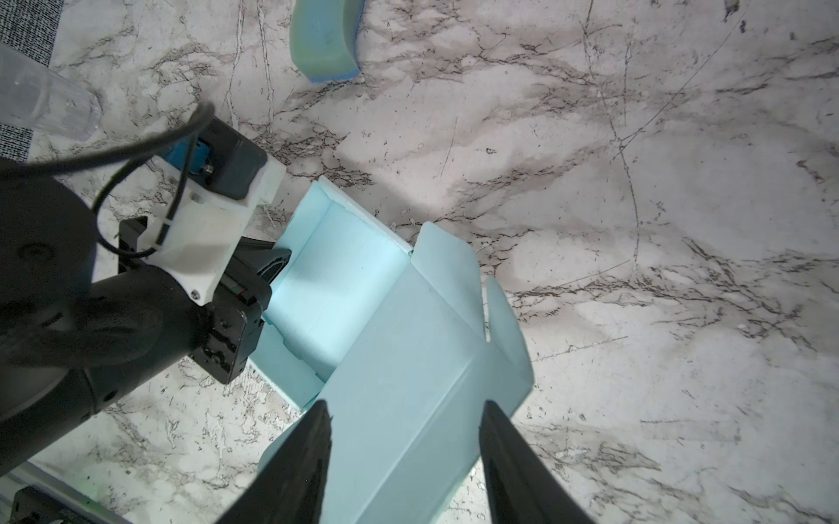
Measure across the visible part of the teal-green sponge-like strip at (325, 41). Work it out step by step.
True size ~ 6.3 cm
Edge pixels: (290, 41), (355, 41)
Size in the image = 355 - 290 = 65 px
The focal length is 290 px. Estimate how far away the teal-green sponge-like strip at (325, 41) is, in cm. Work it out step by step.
Depth = focal length * true size / size in the image = 290 * 6.3 / 65 = 28.1 cm
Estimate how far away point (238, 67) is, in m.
0.342
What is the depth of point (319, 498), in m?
0.083
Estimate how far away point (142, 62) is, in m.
0.385
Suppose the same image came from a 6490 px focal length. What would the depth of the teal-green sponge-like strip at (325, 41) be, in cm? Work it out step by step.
Depth = focal length * true size / size in the image = 6490 * 6.3 / 65 = 629.0 cm
